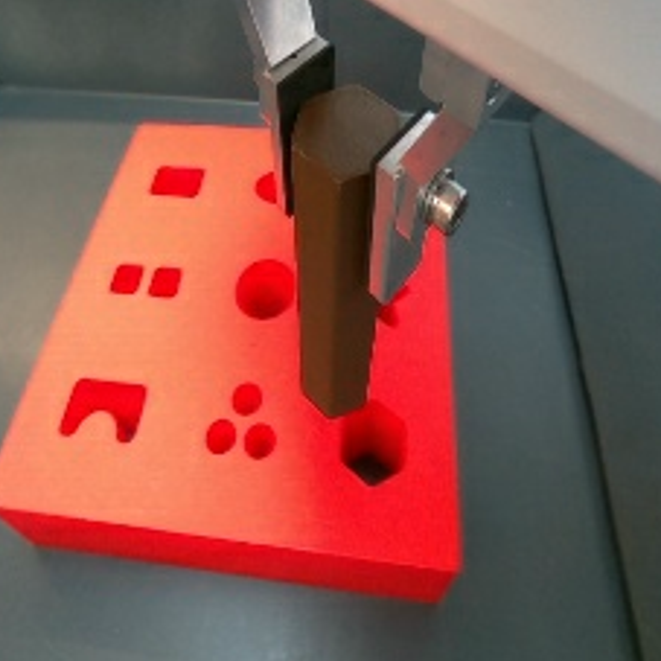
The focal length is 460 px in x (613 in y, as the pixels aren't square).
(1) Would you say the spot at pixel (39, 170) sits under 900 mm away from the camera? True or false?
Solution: True.
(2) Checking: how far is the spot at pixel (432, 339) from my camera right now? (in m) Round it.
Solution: Approximately 0.26 m.
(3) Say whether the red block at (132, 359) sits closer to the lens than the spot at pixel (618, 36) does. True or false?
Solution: False.
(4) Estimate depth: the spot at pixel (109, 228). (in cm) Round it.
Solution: Approximately 29 cm.
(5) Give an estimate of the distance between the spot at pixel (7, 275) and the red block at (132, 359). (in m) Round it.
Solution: Approximately 0.17 m.
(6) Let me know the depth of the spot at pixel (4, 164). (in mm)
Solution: Approximately 399 mm.
